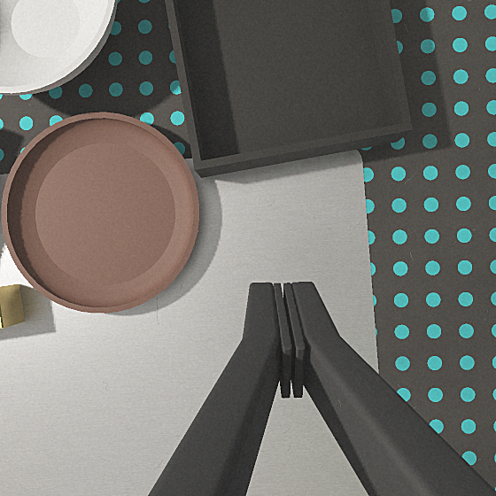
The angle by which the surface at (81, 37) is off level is 31°.
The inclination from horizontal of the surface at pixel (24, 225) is 22°.
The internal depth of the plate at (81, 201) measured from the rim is 1.0 cm.
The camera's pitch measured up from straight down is 2°.
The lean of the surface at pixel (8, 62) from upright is 56°.
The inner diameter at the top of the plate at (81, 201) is 14.3 cm.
